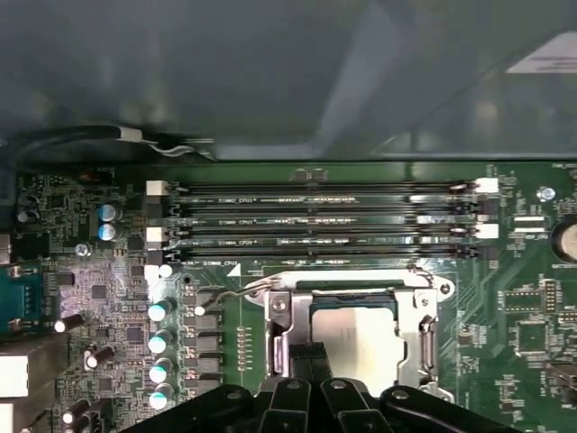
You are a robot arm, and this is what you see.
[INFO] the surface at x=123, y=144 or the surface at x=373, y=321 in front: surface at x=123, y=144
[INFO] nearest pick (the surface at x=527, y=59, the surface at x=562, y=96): surface at x=527, y=59
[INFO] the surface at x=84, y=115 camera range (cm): 10.9
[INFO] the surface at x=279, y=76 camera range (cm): 8.2
